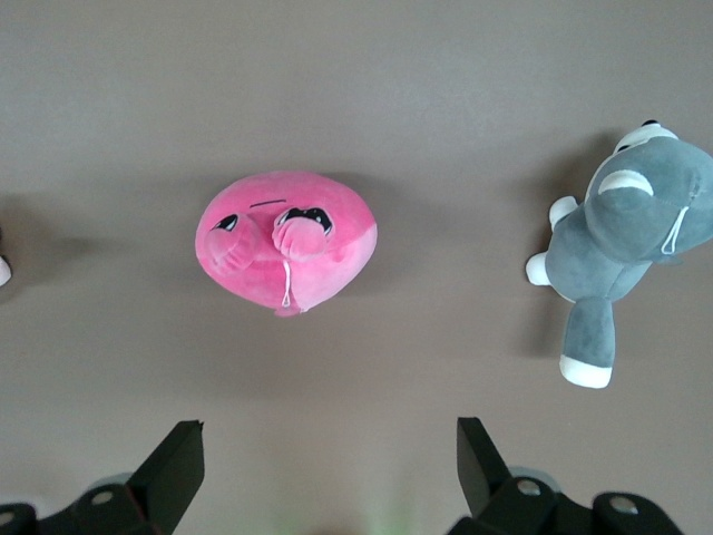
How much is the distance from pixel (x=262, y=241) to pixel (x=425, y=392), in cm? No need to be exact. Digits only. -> 34
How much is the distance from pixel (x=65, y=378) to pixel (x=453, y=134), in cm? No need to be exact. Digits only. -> 62
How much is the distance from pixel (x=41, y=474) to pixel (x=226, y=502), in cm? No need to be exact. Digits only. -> 29
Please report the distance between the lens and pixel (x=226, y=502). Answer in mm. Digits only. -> 665
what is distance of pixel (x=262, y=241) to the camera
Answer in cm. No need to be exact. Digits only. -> 38
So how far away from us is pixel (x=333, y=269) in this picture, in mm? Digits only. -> 417
